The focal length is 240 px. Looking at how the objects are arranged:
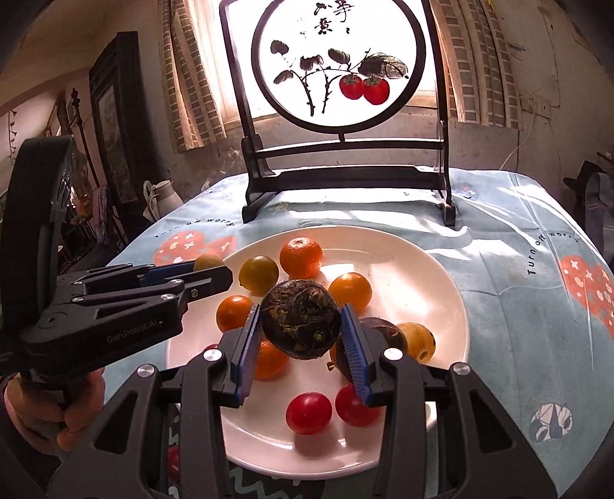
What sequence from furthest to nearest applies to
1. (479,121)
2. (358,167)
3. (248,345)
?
(479,121)
(358,167)
(248,345)

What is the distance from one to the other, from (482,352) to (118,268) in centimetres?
29.4

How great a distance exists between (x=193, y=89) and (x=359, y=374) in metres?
1.266

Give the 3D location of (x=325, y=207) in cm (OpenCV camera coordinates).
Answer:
(3.6, -7.2, 39.5)

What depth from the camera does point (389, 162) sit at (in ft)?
3.013

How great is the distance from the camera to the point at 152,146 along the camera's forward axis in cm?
122.9

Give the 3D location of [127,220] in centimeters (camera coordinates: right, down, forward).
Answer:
(-138.0, -23.1, 145.4)

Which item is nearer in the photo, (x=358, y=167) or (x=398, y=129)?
(x=358, y=167)

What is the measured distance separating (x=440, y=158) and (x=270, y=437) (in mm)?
415

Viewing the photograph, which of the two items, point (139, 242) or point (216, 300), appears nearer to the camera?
point (216, 300)

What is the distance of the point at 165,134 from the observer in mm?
1183

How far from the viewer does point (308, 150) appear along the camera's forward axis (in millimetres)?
381

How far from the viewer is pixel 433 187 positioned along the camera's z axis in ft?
1.138

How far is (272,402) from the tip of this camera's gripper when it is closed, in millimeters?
82

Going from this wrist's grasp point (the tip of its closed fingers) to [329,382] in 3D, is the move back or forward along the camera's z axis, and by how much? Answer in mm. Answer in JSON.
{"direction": "forward", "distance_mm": 26}

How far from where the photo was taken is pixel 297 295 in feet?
0.379

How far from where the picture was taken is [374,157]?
0.924 m

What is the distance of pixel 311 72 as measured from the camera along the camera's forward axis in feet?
1.007

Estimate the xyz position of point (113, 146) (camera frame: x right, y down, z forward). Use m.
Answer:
(-1.313, -0.719, 1.105)

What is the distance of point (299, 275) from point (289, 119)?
0.295 metres

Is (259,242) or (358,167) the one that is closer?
(259,242)

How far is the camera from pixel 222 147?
1.122 m

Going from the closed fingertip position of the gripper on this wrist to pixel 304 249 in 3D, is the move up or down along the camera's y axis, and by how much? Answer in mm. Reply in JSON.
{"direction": "up", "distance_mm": 38}

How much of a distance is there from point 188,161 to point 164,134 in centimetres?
28.7

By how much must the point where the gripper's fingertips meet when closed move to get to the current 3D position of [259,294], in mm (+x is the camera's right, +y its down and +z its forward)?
(-48, 9, 108)

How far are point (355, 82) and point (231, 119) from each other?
3.181 feet

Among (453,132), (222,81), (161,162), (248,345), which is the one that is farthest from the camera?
(161,162)
